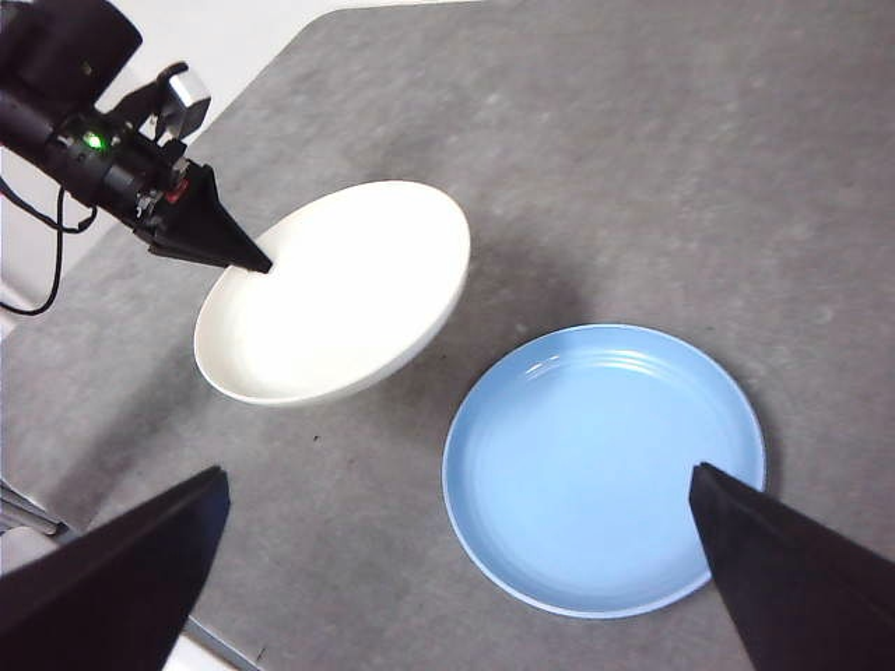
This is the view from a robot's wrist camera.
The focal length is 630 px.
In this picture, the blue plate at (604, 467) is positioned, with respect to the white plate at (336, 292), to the right.
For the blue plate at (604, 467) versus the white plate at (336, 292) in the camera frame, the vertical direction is down.
